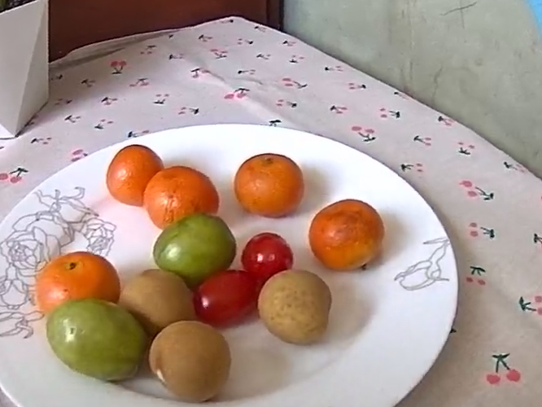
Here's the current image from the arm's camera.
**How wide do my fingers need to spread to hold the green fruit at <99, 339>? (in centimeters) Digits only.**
3.6

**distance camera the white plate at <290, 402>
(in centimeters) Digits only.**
20.4

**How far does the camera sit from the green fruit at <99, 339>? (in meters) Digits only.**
0.203

